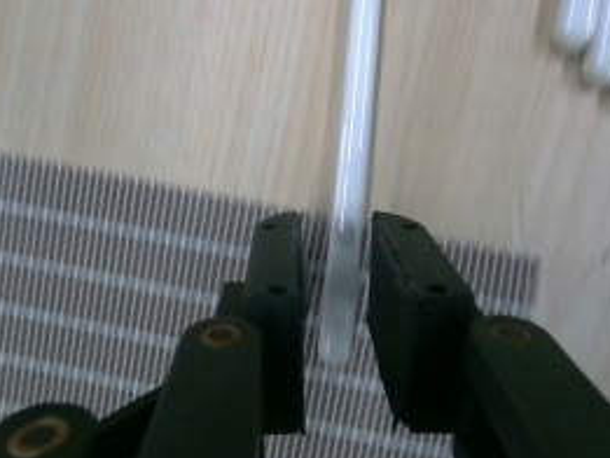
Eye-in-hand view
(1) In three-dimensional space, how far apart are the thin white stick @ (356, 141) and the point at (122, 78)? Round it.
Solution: 6 cm.
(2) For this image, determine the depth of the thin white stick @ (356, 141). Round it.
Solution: 12 cm.
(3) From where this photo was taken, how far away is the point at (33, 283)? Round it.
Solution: 13 cm.
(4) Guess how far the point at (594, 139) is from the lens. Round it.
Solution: 12 cm.
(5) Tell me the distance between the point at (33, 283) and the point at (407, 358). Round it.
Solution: 10 cm.
